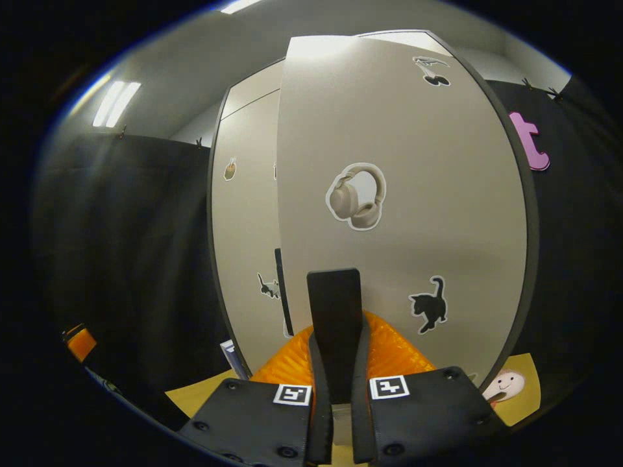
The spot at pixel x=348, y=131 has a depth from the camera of 145 mm.
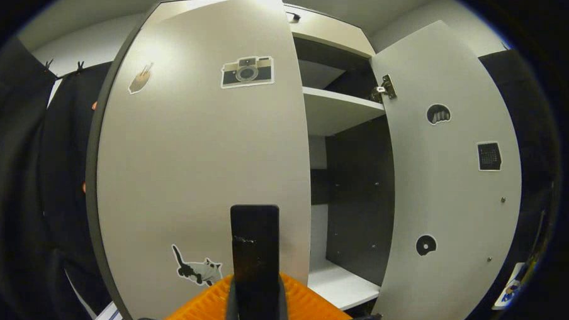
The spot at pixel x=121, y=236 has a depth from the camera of 157 mm.
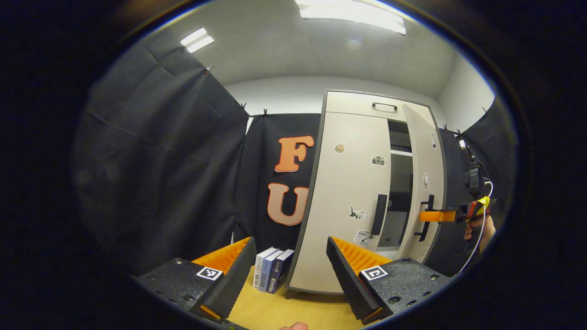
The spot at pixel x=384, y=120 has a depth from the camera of 487 mm.
